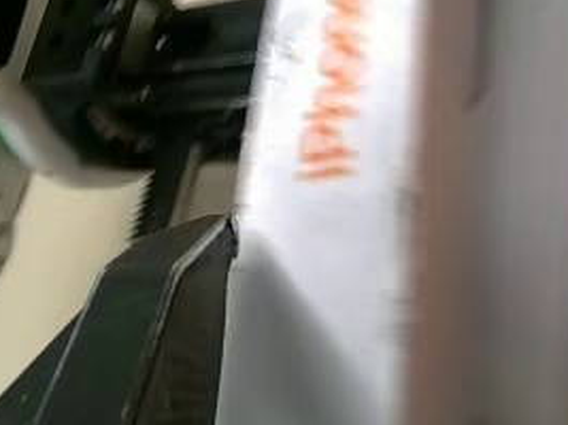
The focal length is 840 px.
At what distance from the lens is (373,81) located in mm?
109

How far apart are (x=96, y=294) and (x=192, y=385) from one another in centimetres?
1.2

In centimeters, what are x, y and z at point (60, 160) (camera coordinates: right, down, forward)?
(-6.2, -1.5, 23.9)

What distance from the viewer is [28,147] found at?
237 millimetres

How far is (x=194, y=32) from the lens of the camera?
0.22 meters

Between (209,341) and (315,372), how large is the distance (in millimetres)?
16

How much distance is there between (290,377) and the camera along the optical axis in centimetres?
9.7

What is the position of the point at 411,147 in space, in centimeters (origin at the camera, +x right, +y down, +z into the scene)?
(1.6, -0.8, 10.1)

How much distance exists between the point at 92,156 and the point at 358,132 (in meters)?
0.15

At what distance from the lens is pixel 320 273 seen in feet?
0.33

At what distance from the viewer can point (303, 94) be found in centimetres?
11.4

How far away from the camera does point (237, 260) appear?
109 mm

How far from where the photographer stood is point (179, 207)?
0.23 metres

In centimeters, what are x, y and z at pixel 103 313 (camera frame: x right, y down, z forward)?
(-1.5, 0.8, 7.2)

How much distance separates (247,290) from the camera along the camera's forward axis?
0.350 feet
